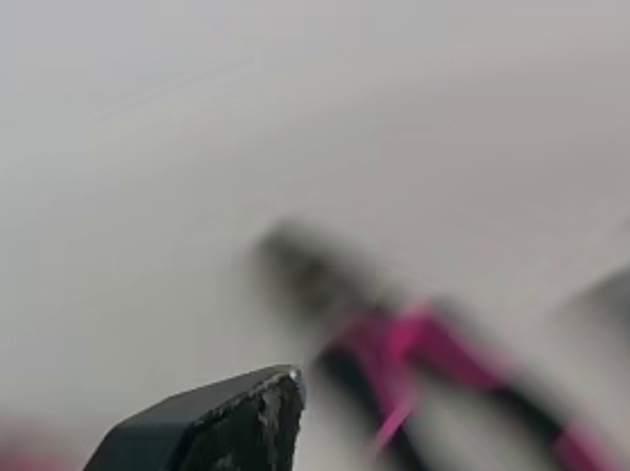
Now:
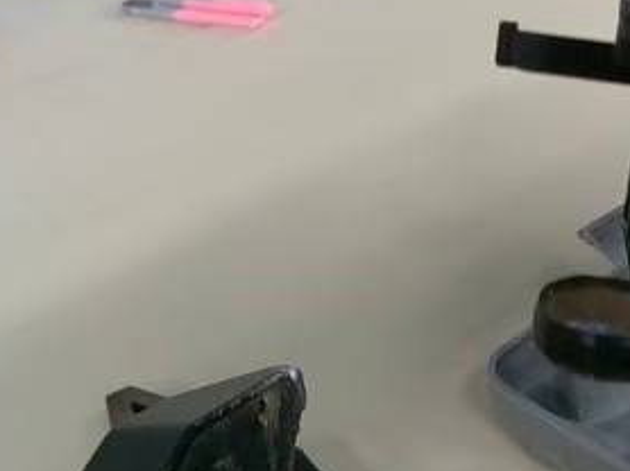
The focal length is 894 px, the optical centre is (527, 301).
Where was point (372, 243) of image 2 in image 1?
[502, 146]
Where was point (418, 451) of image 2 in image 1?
[555, 338]
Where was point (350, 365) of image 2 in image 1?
[487, 251]
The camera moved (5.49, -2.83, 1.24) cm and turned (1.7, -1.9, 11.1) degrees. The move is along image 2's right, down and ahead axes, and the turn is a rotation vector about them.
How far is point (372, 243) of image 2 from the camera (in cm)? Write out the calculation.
Match in image 1: (502, 146)
Lens distortion: small
Without the rotation = (502, 146) rotated by (-1.7, 1.9, -11.1) degrees = (505, 178)
Disparity in x = 505 - 372 = 133 px
Pixels from centre = 505 - 527 = -22 px
Depth = (focal length × move right - pixels from centre × move ahead) / disparity = (894 × 5.49 - (-22) × 1.24) / 133 = (4908.06 - (-27.28)) / 133 = 4935.34 / 133 = 37.1 cm
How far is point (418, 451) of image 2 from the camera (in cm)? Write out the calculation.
Match in image 1: (555, 338)
Lens distortion: small
Without the rotation = (555, 338) rotated by (-1.7, 1.9, -11.1) degrees = (594, 356)
Disparity in x = 594 - 418 = 176 px
Pixels from centre = 594 - 527 = 67 px
Depth = (focal length × move right - pixels from centre × move ahead) / disparity = (894 × 5.49 - 67 × 1.24) / 176 = (4908.06 - 83.08) / 176 = 4824.98 / 176 = 27.4 cm
